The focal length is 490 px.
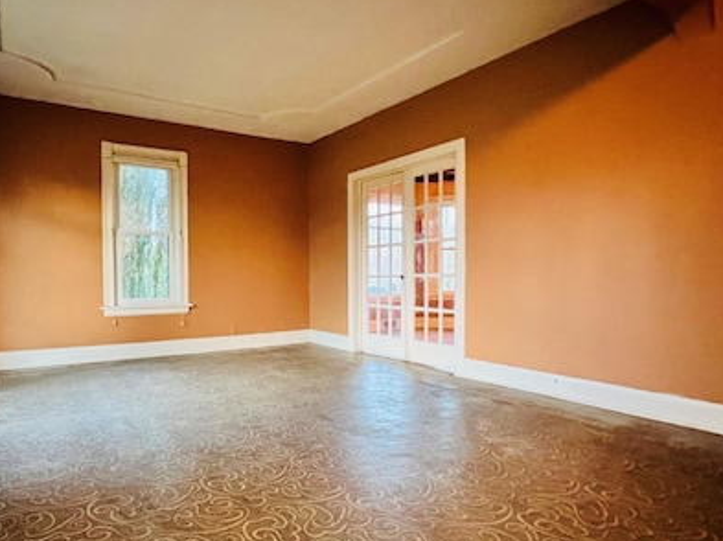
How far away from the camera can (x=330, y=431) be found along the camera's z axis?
2789mm

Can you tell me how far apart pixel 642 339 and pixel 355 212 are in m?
3.20

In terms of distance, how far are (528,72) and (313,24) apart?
1.69 meters

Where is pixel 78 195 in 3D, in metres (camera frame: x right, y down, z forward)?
(-2.92, -0.76, 4.60)

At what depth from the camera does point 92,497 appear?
5.91ft

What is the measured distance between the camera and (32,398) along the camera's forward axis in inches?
127

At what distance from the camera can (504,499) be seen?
2018 mm

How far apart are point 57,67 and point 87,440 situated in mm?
3111

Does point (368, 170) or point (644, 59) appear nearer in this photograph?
point (644, 59)

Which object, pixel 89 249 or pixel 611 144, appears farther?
pixel 89 249

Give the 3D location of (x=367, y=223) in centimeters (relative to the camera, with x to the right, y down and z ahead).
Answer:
(1, -53, 572)

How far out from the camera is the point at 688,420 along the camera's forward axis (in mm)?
3181

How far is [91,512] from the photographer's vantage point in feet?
5.53

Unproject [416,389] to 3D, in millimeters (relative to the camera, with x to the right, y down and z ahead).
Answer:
(401, 948, 3934)

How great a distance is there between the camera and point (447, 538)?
1.68 m

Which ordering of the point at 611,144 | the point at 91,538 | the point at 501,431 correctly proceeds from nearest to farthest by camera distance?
the point at 91,538 < the point at 501,431 < the point at 611,144

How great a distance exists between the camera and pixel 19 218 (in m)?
4.28

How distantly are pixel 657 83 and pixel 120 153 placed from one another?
4613 millimetres

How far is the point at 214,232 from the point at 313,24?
2801 millimetres

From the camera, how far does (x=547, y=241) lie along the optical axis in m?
3.89

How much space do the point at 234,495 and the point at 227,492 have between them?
0.05 m

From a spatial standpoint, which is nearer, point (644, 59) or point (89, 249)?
point (644, 59)

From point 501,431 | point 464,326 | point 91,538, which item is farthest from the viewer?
point 464,326
